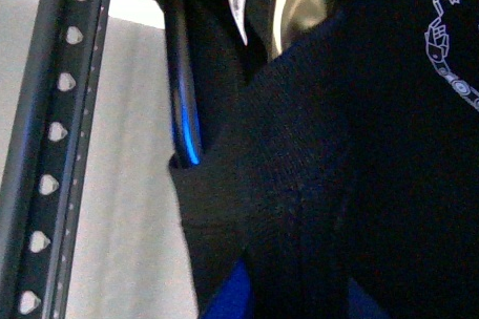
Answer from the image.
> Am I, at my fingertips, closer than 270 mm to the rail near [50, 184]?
No
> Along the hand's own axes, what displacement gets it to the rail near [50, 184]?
Left: 193 mm, down: 141 mm, forward: 272 mm
